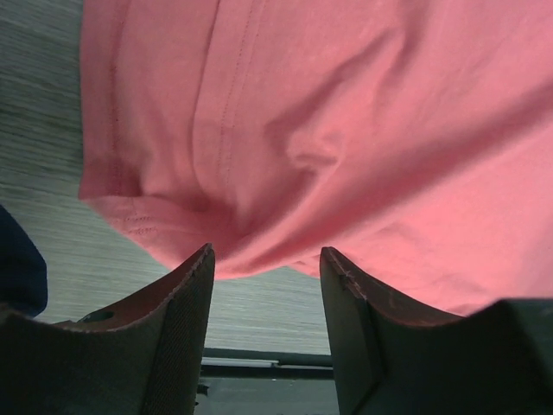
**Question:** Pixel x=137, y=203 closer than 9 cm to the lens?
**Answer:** No

